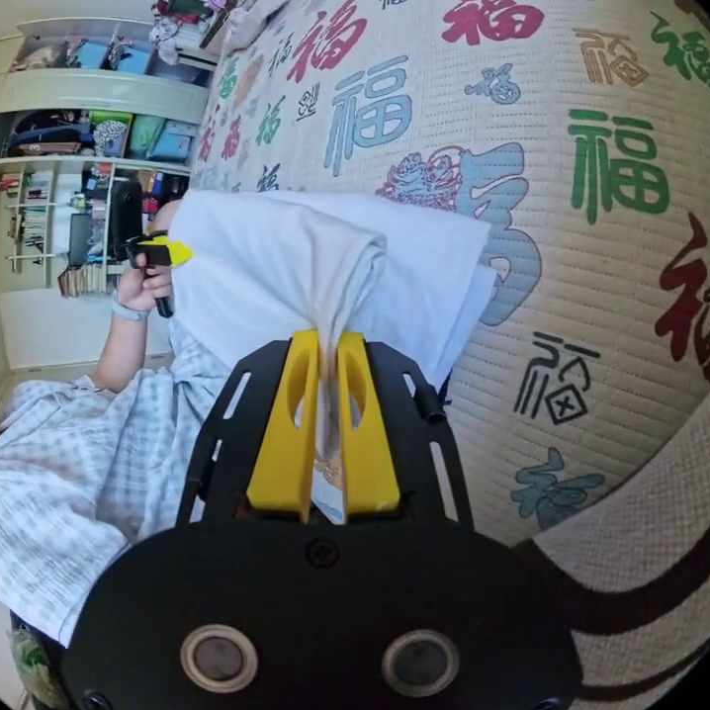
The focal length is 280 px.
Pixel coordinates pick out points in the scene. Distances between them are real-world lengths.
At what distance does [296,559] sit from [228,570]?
0.013 metres

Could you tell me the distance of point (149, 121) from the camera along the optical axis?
4.471ft

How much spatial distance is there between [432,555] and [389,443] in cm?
3.2

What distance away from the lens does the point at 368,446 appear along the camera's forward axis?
7.3 centimetres

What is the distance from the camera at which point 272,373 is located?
0.092m

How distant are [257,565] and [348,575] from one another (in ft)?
0.057

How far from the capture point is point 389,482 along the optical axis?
0.065 m

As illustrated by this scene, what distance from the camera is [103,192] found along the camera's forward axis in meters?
1.395

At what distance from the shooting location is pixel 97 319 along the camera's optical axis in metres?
1.994

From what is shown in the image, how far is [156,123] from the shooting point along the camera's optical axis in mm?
1409

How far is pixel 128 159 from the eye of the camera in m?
1.387

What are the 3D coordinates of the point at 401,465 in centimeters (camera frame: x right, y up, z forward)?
(1.3, -2.9, 6.9)

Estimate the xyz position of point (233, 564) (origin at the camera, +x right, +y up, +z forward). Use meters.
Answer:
(-0.022, -0.041, 0.042)

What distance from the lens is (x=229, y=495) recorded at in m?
0.058

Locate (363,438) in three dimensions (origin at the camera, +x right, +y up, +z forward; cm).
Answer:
(0.3, -2.3, 7.5)
